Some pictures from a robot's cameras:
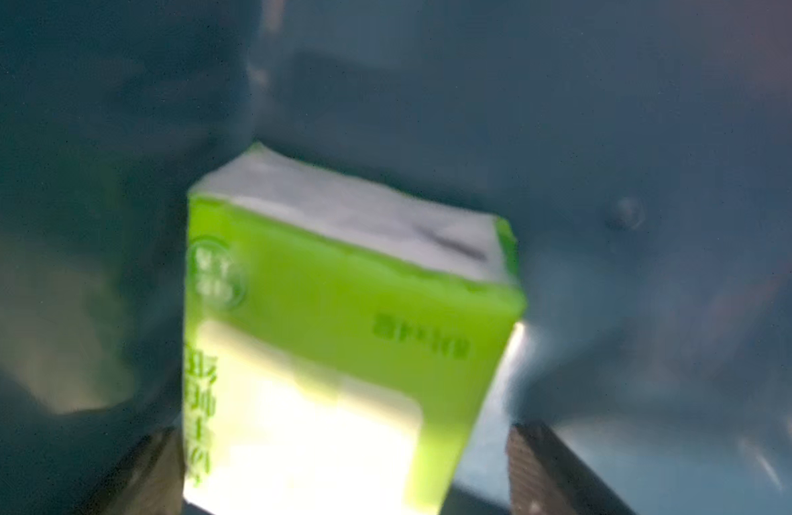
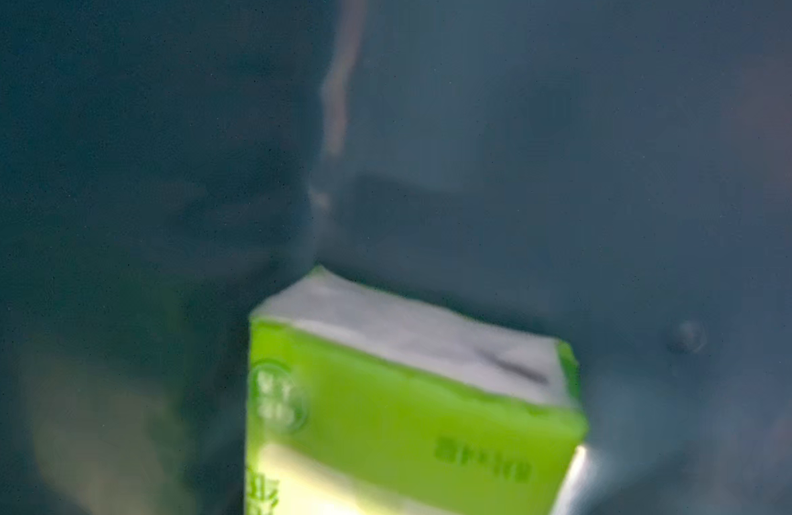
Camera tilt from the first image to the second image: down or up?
up

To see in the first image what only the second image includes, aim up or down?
up

